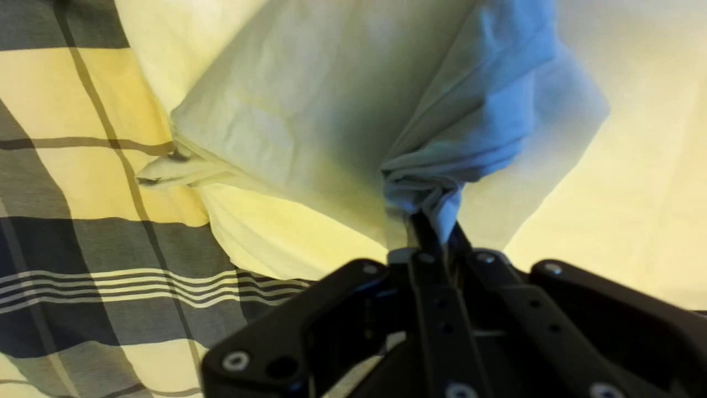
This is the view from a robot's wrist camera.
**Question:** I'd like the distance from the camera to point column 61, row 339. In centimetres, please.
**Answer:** 45.7cm.

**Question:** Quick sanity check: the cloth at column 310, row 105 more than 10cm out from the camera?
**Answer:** Yes.

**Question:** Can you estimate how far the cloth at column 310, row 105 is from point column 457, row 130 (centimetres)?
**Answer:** 9.2cm.

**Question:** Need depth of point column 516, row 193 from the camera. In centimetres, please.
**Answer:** 23.1cm.

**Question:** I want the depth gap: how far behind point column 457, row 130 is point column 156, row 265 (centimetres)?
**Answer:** 25.3cm.

